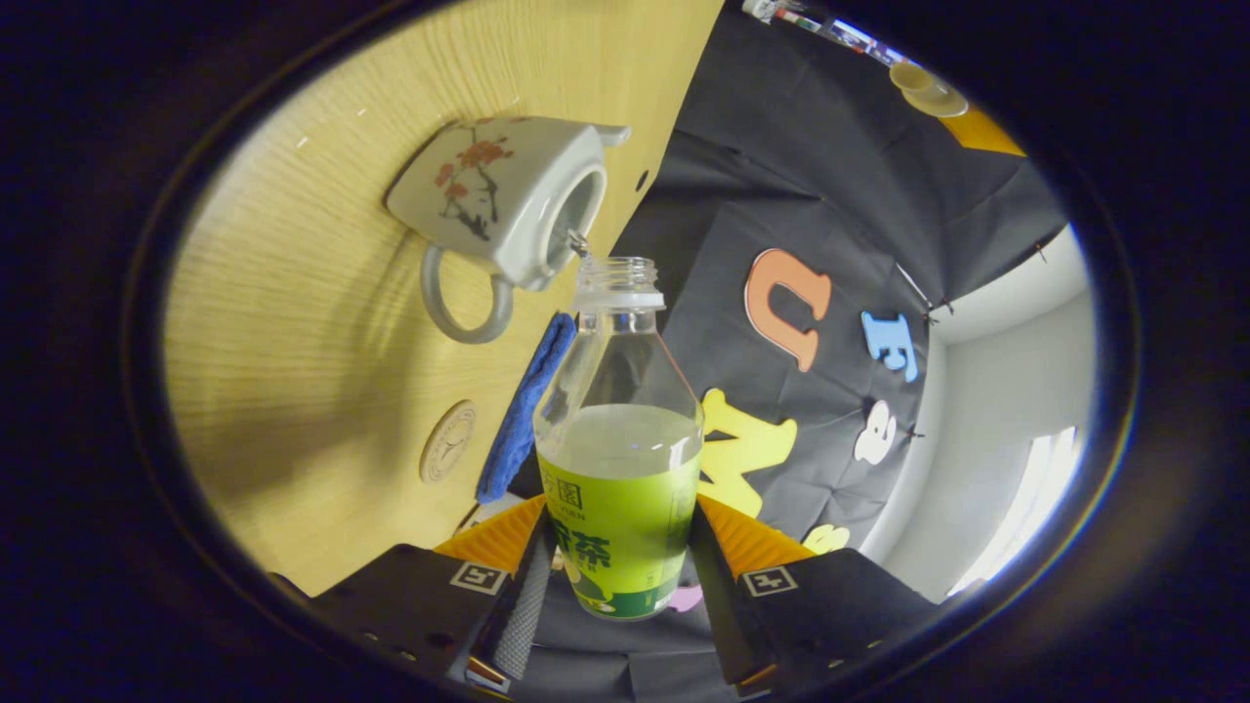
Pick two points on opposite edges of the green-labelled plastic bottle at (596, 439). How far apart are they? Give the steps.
Actual span ≈ 5.5 cm
Edge pixels: (535, 439), (701, 439)
Span in pixels = 701 - 535 = 166 px
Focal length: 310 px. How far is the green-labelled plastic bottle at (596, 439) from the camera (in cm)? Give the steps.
Distance from the camera = focal length * actual span / span in pixels = 310 * 5.5 / 166 = 10.3 cm
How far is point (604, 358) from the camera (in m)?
0.101
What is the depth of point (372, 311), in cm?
11.7
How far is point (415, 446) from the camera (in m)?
0.213
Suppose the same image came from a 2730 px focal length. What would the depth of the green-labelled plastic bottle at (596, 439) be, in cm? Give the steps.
Distance from the camera = focal length * actual span / span in pixels = 2730 * 5.5 / 166 = 90.5 cm
